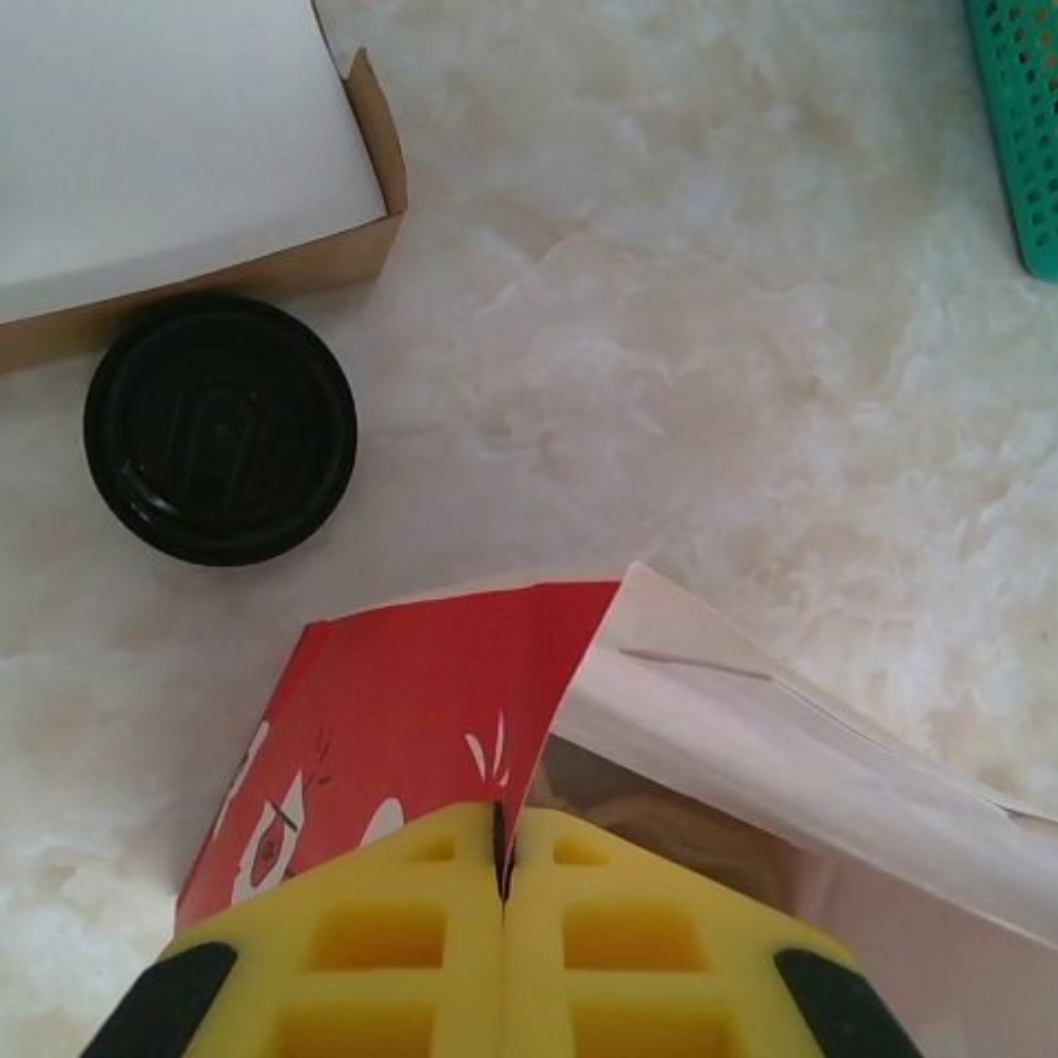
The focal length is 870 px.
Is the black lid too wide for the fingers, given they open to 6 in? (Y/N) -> N
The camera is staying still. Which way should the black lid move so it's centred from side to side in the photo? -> right
